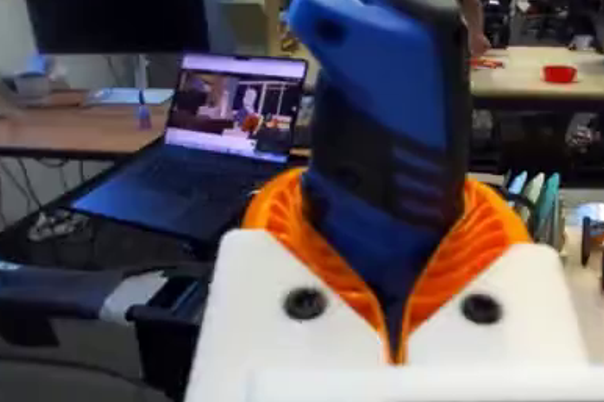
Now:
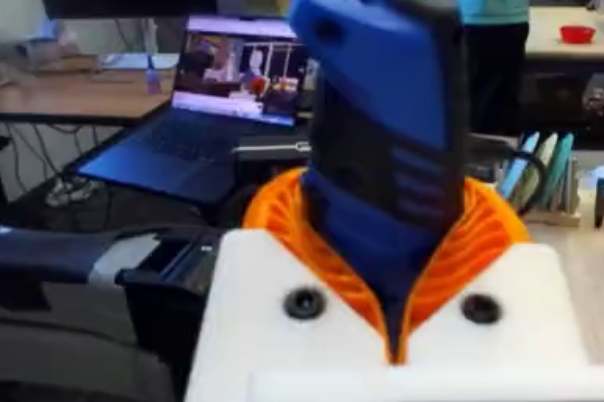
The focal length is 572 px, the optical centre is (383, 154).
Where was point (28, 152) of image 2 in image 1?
[13, 187]
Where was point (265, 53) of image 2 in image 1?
[258, 92]
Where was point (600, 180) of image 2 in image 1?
[585, 218]
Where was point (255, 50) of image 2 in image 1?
[249, 89]
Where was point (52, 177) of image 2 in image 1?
[35, 212]
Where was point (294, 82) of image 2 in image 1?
[288, 120]
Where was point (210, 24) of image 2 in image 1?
[204, 62]
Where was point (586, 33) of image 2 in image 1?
[567, 73]
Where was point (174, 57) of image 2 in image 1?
[165, 92]
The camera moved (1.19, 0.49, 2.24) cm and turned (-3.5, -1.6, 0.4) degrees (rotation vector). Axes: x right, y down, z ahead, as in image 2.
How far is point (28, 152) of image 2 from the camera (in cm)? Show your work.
Same point in image 1: (13, 187)
Lens distortion: small
With the camera's turn undone = (13, 187) rotated by (3.5, 1.6, -0.4) degrees = (36, 154)
Shift in x = 36 - 28 = 8 px, too small to triangulate
Estimated depth ≈ 239.5 cm
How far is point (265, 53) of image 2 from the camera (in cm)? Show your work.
Same point in image 1: (258, 92)
Lens distortion: small
With the camera's turn undone = (258, 92) rotated by (3.5, 1.6, -0.4) degrees = (273, 58)
Shift in x = 273 - 265 = 8 px, too small to triangulate
Estimated depth ≈ 107.3 cm
